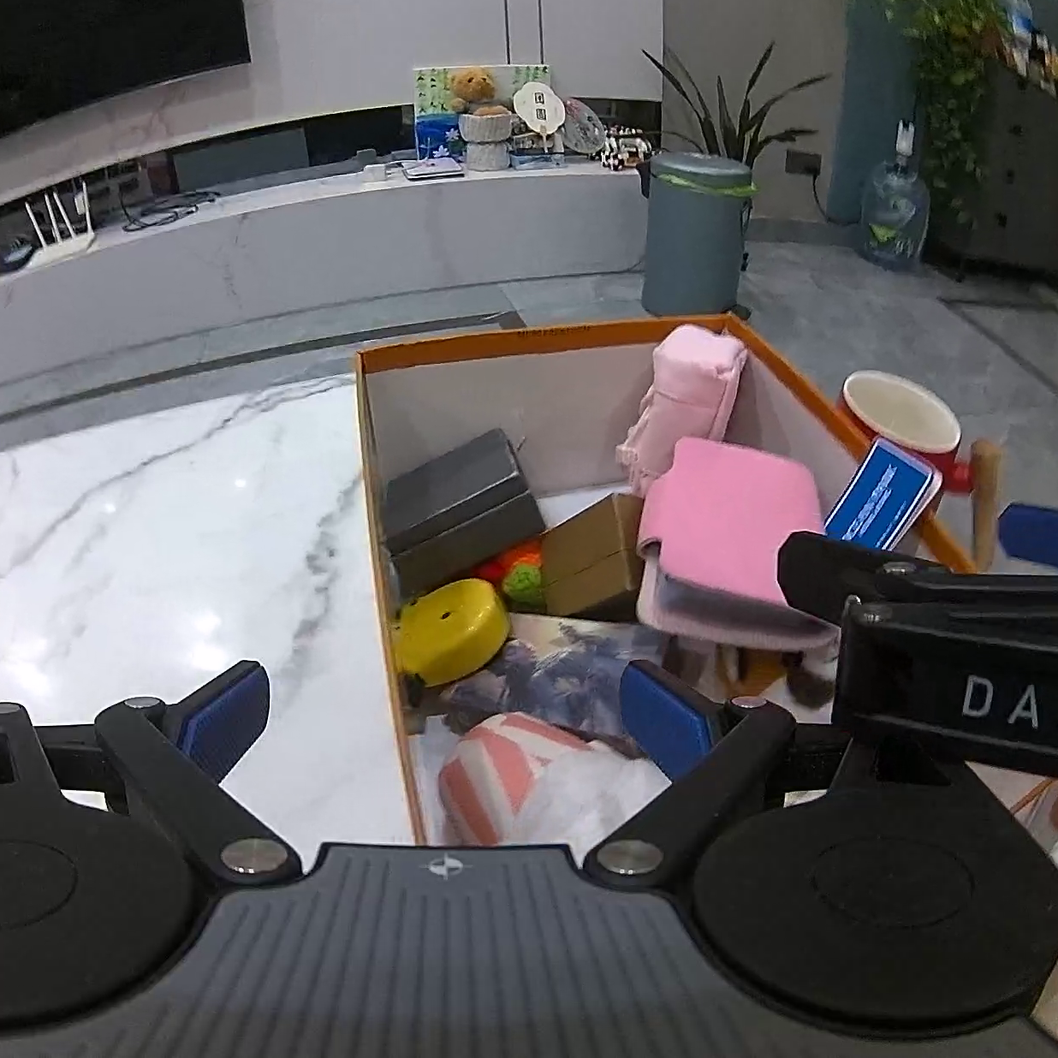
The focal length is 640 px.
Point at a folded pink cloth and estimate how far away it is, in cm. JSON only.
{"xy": [730, 532], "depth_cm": 22.4}
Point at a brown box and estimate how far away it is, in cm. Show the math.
Position in the image: (593, 558)
Endpoints: (590, 617), (592, 505)
Size in the image = sqrt((592 - 590)**2 + (617 - 505)**2) = 112 px
Physical size ~ 4.9 cm
Distance = focal length * physical size / size in the image = 640 * 4.9 / 112 = 28.0 cm
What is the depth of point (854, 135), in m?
1.67
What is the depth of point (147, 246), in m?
1.41
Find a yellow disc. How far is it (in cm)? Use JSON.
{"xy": [452, 631], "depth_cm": 27.6}
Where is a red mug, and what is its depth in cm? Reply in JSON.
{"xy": [901, 421], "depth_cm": 32.2}
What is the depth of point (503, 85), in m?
1.48
